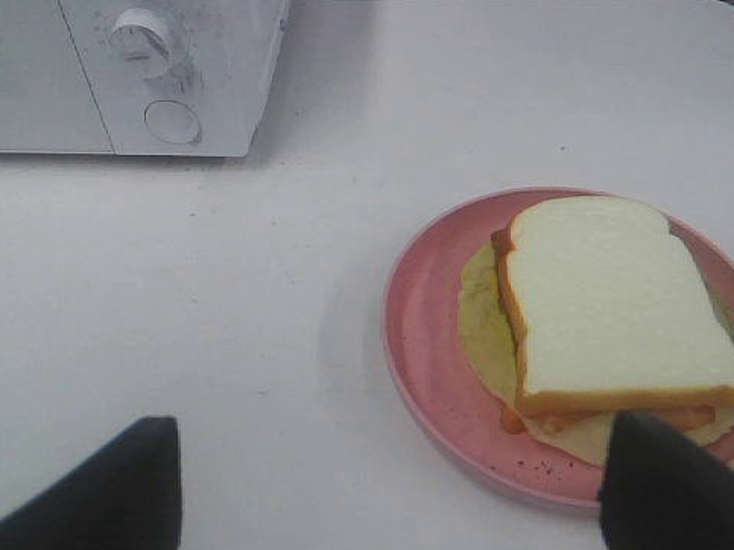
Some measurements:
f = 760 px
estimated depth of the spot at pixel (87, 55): 0.475 m
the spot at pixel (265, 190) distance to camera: 0.529 m
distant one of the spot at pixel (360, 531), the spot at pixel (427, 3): The spot at pixel (427, 3)
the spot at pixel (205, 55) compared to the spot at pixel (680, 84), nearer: The spot at pixel (205, 55)
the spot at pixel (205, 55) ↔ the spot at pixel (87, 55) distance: 0.073 m
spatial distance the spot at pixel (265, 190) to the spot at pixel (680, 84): 0.337 m
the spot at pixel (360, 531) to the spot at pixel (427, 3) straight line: 0.491 m
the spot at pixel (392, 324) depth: 0.426 m
